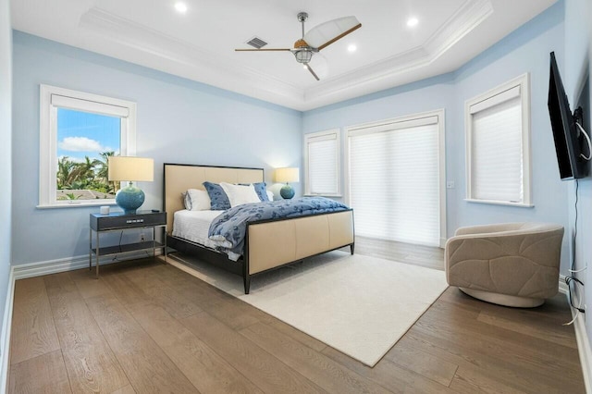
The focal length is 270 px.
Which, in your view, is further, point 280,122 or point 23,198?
point 280,122

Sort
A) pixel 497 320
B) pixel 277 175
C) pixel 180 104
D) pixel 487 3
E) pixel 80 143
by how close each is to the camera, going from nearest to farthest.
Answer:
pixel 497 320 < pixel 487 3 < pixel 80 143 < pixel 180 104 < pixel 277 175

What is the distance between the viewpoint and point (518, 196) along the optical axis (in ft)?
10.4

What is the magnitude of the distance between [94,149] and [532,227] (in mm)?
5105

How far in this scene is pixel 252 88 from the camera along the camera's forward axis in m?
4.88

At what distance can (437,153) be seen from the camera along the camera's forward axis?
442 centimetres

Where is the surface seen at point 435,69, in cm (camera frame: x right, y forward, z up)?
(215, 413, 196)

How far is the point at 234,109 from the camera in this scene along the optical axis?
508 centimetres

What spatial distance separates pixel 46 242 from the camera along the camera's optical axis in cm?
318

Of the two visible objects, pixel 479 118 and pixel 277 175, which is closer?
pixel 479 118

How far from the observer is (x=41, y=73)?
10.3 ft

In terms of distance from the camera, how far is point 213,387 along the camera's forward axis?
1.40 m

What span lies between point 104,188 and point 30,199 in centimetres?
77

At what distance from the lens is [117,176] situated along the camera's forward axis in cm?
328

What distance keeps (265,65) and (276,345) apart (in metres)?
4.13

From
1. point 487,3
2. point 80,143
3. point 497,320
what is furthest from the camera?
point 80,143

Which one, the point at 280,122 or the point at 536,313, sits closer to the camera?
the point at 536,313

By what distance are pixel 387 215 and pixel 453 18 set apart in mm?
3122

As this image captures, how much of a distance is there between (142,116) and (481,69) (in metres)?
4.77

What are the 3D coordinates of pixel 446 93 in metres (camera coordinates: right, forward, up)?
(2.40, 4.27, 1.65)

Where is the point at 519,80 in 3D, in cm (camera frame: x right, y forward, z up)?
(249, 299, 131)

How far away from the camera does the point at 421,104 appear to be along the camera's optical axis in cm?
454

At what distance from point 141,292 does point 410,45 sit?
15.2 ft
